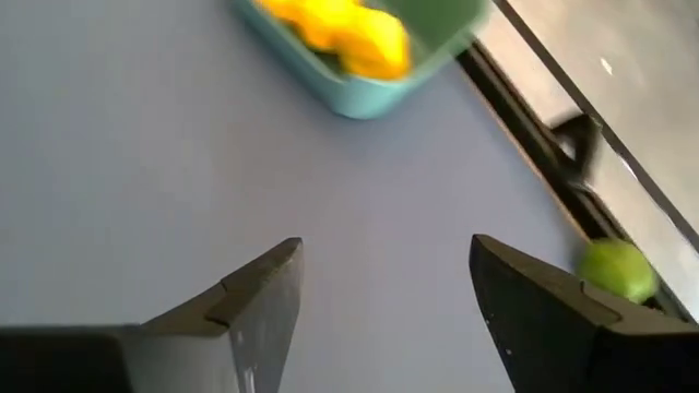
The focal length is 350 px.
**Question:** Is the claim 'the green lime is not on the right side of the photo' correct?
**Answer:** No.

**Question:** Should a person facing the camera turn left to look at the green lime?
**Answer:** Yes.

